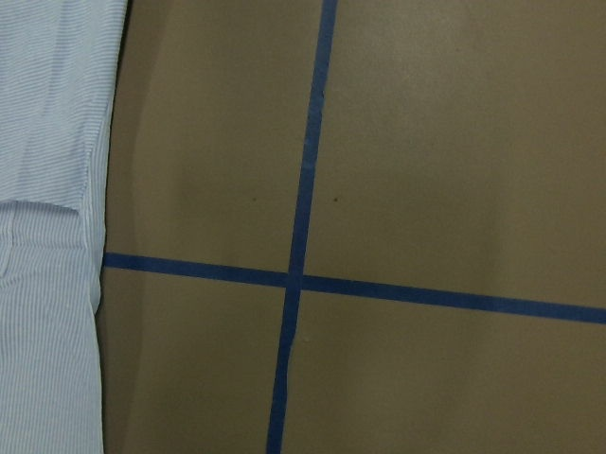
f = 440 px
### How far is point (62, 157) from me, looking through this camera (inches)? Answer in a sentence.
From the viewpoint of this photo, point (62, 157) is 11.6 inches away.

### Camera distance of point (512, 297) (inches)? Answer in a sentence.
From the viewpoint of this photo, point (512, 297) is 11.1 inches away.

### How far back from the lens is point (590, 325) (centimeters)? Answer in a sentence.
The range from the camera to point (590, 325) is 27.8 centimeters.

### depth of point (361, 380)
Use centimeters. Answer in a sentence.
Point (361, 380) lies at roughly 28.4 centimeters from the camera.

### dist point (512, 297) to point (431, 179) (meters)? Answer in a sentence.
As the crow flies, point (512, 297) to point (431, 179) is 0.092 meters.

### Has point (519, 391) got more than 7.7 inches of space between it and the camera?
yep

